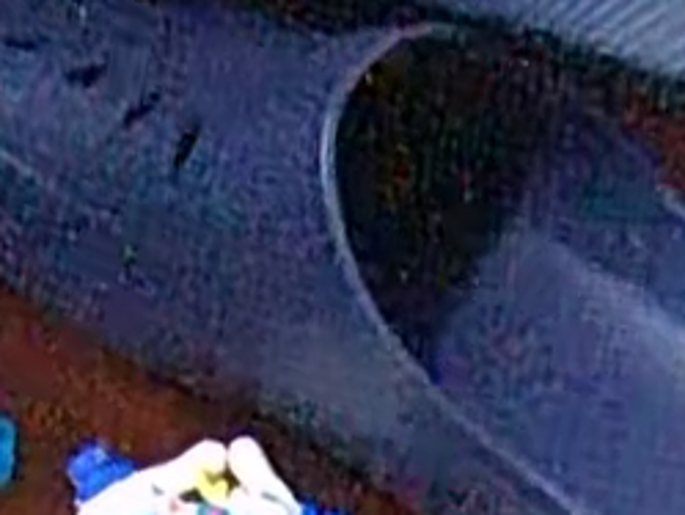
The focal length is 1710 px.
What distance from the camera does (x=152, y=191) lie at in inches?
18.87

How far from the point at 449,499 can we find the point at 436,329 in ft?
0.187

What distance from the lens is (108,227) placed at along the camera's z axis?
486 mm

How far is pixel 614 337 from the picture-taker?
46.7 centimetres

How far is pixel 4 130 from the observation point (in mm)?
487

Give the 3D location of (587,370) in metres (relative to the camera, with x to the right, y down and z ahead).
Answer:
(0.067, 0.031, 0.471)

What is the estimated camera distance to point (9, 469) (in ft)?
1.490

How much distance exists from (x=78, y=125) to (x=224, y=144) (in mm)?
42

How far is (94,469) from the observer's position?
0.445 metres

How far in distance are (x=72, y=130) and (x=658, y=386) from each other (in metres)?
0.176

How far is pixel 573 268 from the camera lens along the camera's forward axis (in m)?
0.473

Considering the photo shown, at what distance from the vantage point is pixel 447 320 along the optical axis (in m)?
0.490

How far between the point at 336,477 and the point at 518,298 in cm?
7.5

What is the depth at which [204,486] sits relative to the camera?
0.444 meters

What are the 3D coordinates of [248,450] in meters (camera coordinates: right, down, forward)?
(-0.025, 0.051, 0.449)

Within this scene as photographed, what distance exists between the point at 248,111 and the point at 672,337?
0.129 m

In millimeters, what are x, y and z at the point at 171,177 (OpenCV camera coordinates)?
(-48, -22, 478)

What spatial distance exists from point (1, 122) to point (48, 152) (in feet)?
0.054
